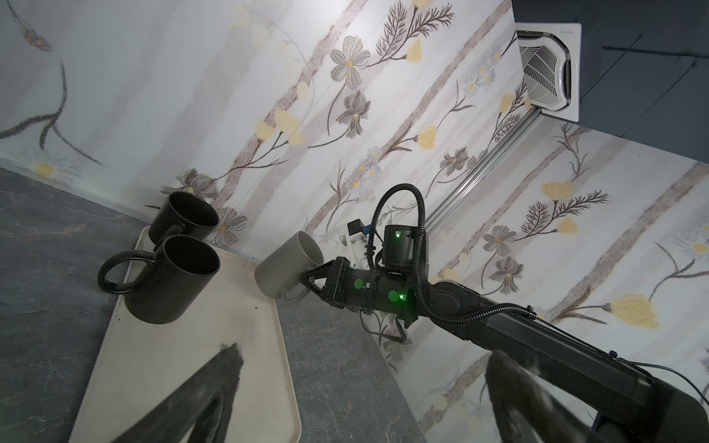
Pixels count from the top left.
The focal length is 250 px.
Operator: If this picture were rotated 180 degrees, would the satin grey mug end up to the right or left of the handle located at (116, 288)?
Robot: left
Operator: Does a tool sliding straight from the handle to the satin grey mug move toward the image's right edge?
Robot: yes
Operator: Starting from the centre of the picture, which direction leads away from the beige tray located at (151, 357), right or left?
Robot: right
